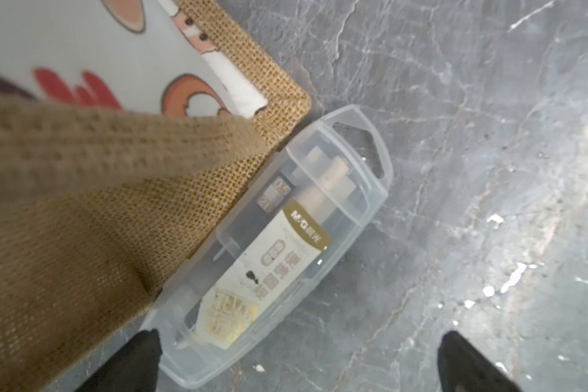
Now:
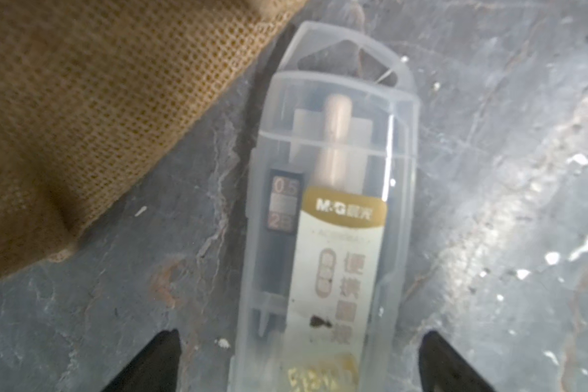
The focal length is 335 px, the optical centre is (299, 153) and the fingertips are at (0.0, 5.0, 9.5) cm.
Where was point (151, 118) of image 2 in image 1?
[199, 217]
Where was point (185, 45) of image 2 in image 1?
[217, 168]
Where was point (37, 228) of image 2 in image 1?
[130, 295]
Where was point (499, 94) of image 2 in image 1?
[431, 178]
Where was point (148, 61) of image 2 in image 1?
[196, 184]
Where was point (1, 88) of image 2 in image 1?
[113, 215]
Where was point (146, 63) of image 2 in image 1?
[194, 185]
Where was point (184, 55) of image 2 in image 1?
[217, 174]
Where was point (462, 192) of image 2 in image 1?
[416, 247]
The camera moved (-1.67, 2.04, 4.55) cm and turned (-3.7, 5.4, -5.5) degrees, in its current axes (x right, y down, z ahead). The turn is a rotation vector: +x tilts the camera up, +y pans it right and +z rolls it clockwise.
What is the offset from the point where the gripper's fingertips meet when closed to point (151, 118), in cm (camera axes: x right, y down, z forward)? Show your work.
Same point in image 1: (199, 217)
Lens distortion: small, but non-square pixels can throw off triangulation
Depth by eye: about 9.2 cm
Right of the camera = (x - centre x) * depth / focal length = (151 - 299) * 9.2 / 335 = -4.1 cm
Down from the camera = (y - centre y) * depth / focal length = (118 - 153) * 9.2 / 335 = -1.0 cm
From the fingertips = (right, down, depth) - fingertips = (-4.1, -1.0, 9.2) - (0.0, 5.0, 9.5) = (-4.1, -6.0, -0.3) cm
Between the fingers? no
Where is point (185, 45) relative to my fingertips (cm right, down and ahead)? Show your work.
Same point in image 1: (217, 168)
Lens distortion: small, but non-square pixels can throw off triangulation
Depth by eye: about 8.9 cm
Right of the camera: about -3.1 cm
Down from the camera: about -2.7 cm
From the fingertips = (right, down, depth) - fingertips = (-3.1, -2.7, 8.9) - (0.0, 5.0, 9.5) = (-3.1, -7.7, -0.6) cm
Between the fingers? no
